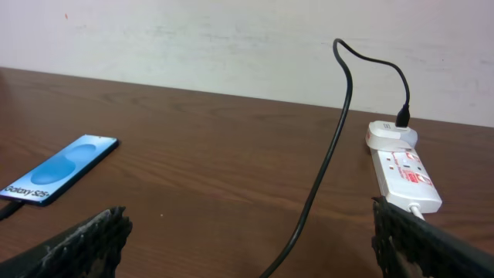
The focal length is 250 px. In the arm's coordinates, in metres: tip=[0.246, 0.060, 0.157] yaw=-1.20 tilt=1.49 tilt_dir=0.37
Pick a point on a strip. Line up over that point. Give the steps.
Strip: at (402, 167)
Going straight down, the gripper lands: below the image
Offset right in the image ≈ 0.225 m
Offset up in the image ≈ 0.225 m
Image right, in the arm's axes = (cos(yaw), sin(yaw)) = (cos(-1.20), sin(-1.20)) = (0.362, -0.932)
Image up, in the arm's axes = (-sin(yaw), cos(yaw)) = (0.932, 0.362)
Move = offset right * image right + offset up * image up = 0.225 * (0.362, -0.932) + 0.225 * (0.932, 0.362) = (0.291, -0.128) m
Goal = tip + move = (0.246, 0.060) + (0.291, -0.128) = (0.537, -0.068) m
Length of the move = sqrt(0.291^2 + (-0.128)^2) = 0.318 m
Lined up before the move (within 0.02 m)? 0.318 >= 0.02, so no
